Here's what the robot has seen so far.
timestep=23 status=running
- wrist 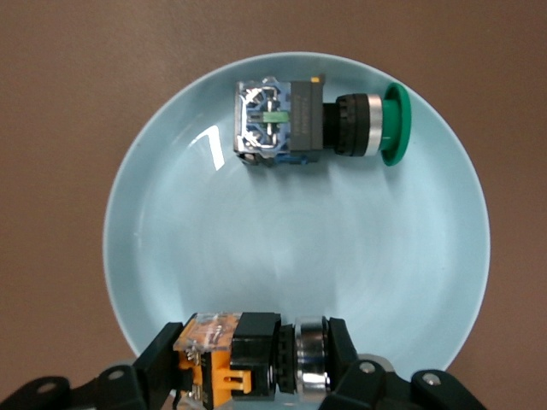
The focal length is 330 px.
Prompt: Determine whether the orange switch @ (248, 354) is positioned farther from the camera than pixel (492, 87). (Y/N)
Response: N

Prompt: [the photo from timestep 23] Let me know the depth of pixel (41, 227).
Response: About 17.3 cm

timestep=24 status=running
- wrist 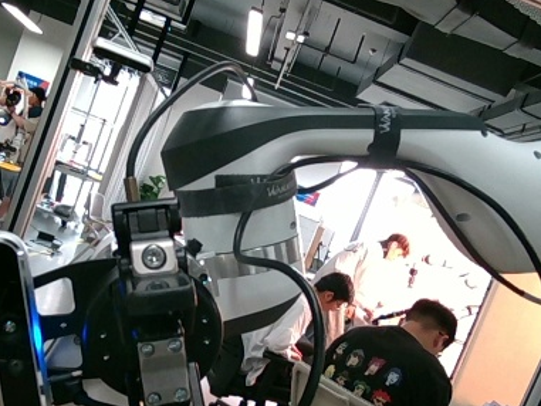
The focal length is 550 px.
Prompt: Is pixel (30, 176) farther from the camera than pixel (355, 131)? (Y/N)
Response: Y

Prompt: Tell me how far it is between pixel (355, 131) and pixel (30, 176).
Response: About 89.5 cm

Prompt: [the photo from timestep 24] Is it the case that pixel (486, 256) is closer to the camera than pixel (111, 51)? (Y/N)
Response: Y

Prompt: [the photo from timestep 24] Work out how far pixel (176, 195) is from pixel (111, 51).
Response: About 76.4 cm

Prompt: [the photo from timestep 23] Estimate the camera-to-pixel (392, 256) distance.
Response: About 17.5 cm

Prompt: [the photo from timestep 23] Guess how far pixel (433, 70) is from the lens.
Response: About 17.9 cm

